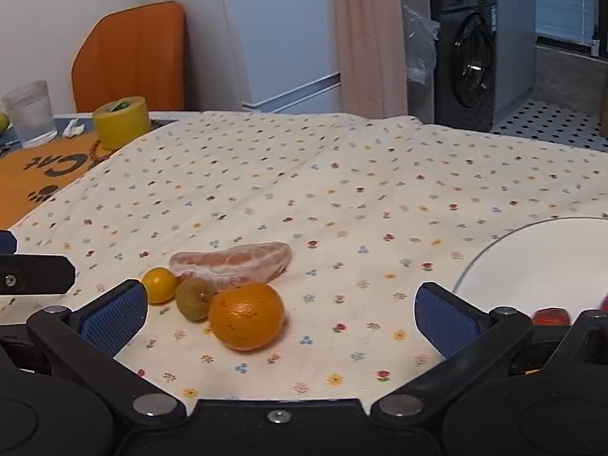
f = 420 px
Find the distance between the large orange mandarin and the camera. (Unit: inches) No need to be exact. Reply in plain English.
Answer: 9 inches, roughly.
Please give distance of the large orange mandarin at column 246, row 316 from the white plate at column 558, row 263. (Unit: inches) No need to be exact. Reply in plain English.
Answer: They're about 8 inches apart.
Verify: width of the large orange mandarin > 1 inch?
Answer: Yes
